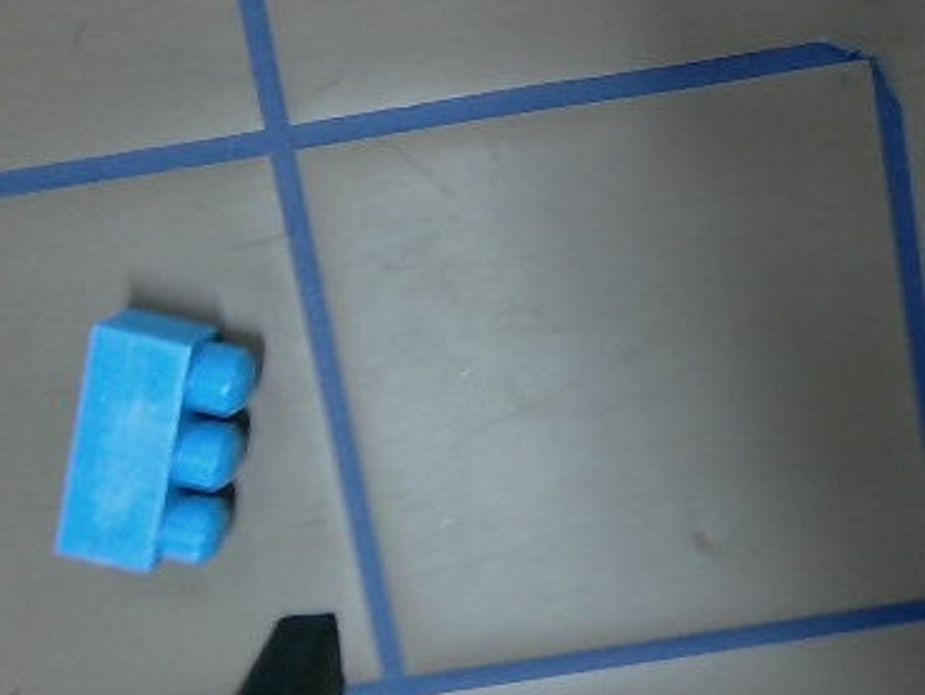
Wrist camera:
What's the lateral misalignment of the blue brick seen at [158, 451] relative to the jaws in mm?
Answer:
left 189 millimetres
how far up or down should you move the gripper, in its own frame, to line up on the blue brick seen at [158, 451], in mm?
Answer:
down 65 millimetres
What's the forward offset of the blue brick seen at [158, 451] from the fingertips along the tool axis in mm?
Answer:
roughly 280 millimetres
